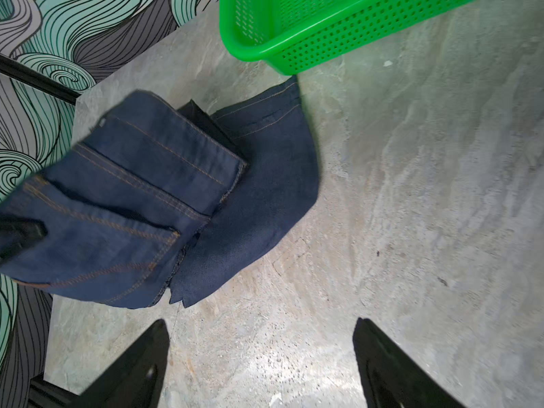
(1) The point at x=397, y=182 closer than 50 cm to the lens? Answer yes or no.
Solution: yes
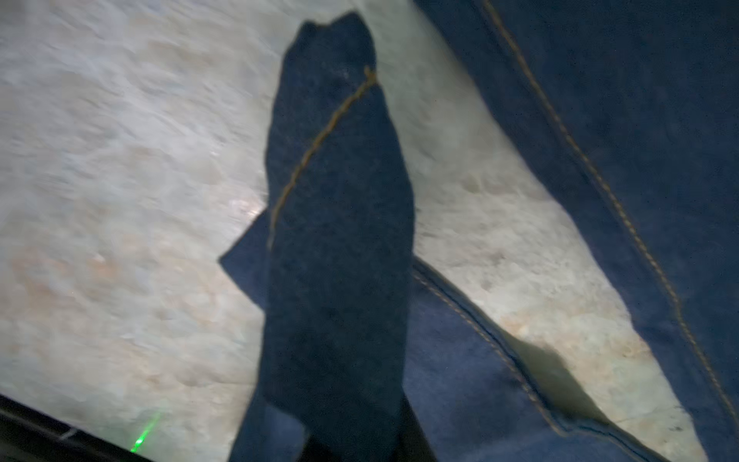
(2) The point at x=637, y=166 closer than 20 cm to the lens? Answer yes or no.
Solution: yes
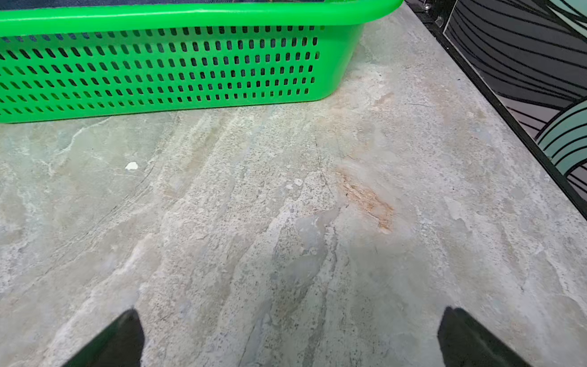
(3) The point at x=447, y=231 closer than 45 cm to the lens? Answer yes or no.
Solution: yes
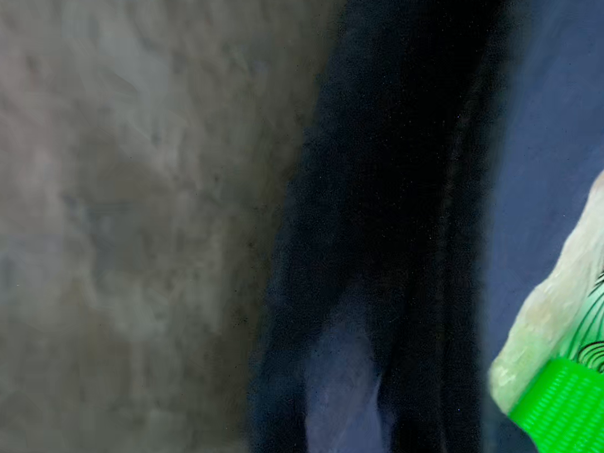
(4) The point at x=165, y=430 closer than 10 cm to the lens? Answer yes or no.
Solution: yes
